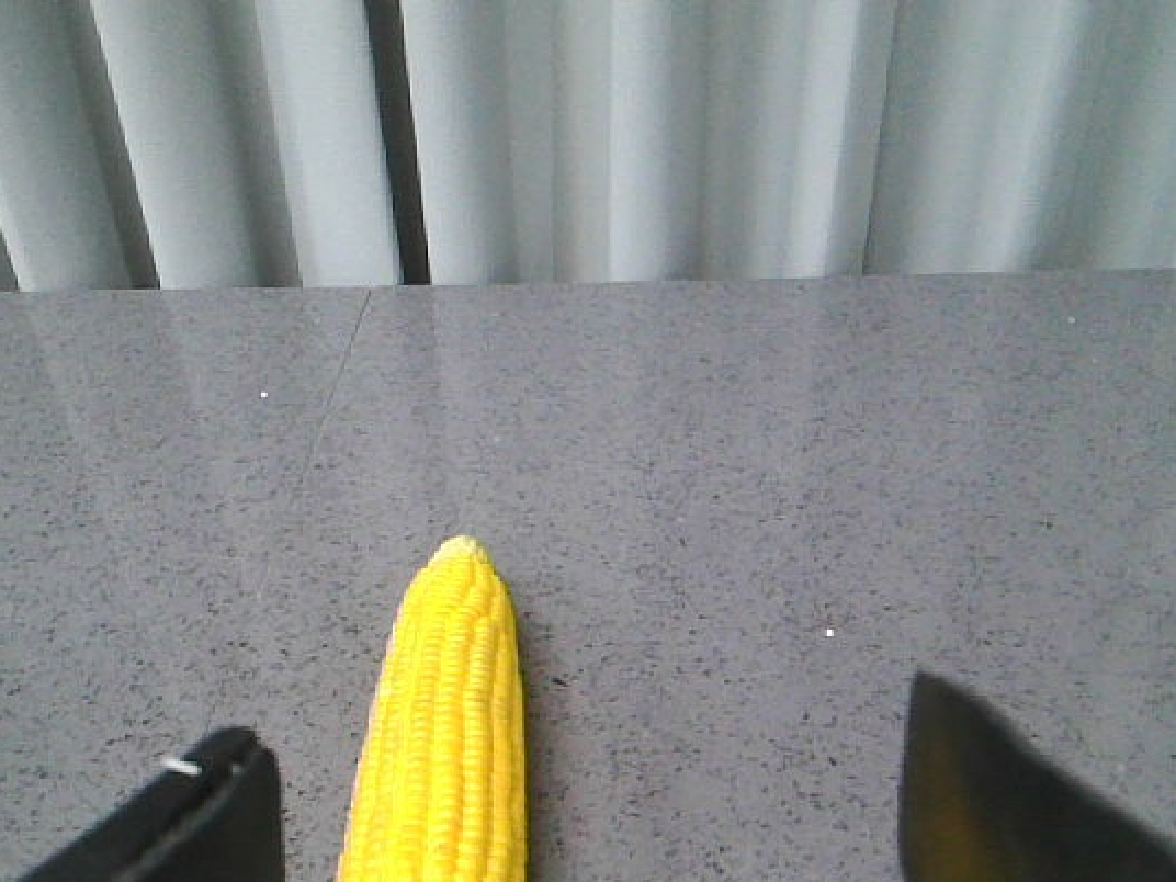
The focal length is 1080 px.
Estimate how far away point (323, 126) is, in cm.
64.3
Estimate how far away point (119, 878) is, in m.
0.083
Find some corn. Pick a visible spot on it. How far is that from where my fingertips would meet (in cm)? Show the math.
Where the fingertips would meet: at (604, 797), depth: about 11.7 cm
Corn: at (442, 769), depth: about 30.3 cm
Ahead = object depth - fingertip depth = 30.3 - 11.7 = 18.6 cm
Right of the fingertips: about -4.1 cm
Down from the fingertips: about 4.3 cm
Distance = sqrt(ahead^2 + right^2 + down^2) = sqrt(18.6^2 + (-4.1)^2 + 4.3^2) = 19.5 cm
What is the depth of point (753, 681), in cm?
39.4
